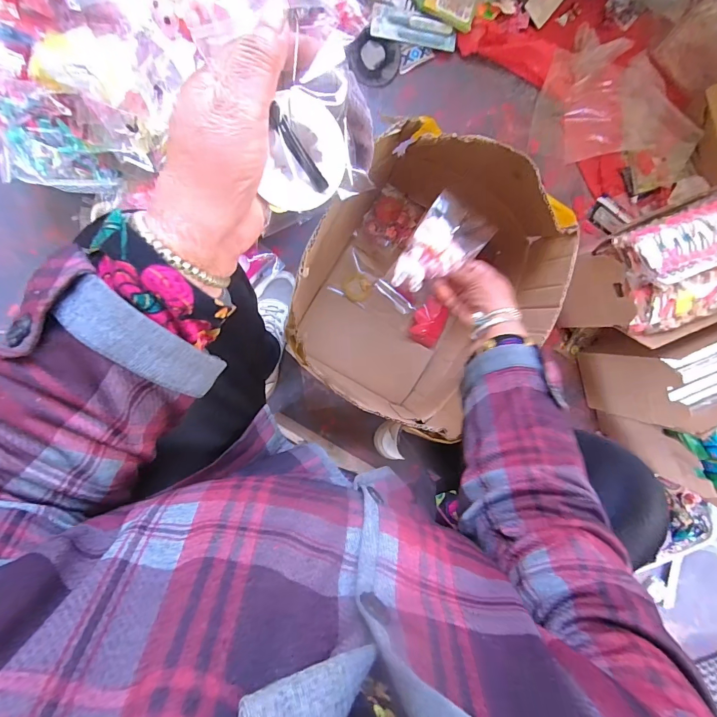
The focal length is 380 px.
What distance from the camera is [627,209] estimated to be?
814mm

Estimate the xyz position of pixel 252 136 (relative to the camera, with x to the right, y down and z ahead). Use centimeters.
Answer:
(-5.3, -11.2, 19.1)

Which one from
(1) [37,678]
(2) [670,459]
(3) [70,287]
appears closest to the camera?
(1) [37,678]

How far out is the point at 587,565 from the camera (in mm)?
236

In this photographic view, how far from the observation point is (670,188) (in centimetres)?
79.0

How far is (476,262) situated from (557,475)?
1.016 ft

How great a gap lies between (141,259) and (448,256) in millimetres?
407

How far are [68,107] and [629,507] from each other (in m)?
0.78

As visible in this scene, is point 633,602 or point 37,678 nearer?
point 37,678

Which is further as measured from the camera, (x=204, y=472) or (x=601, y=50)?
(x=601, y=50)

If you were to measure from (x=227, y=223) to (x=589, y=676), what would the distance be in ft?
0.94

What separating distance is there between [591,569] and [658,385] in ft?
1.79

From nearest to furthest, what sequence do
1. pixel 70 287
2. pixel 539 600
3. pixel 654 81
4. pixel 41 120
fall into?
pixel 70 287 < pixel 539 600 < pixel 41 120 < pixel 654 81

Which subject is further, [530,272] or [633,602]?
[530,272]

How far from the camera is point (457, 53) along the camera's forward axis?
72.7cm

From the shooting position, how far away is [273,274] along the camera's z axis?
2.219 feet

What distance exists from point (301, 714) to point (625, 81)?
1.11 m

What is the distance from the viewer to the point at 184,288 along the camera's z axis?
0.20 meters

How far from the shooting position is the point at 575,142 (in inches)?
29.69

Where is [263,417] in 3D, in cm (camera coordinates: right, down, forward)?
(-9.5, 5.9, 37.6)

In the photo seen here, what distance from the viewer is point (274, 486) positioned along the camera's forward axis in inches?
9.69

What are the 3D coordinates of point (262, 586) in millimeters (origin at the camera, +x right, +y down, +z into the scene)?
(-45, 106, 176)

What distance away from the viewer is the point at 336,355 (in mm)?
734
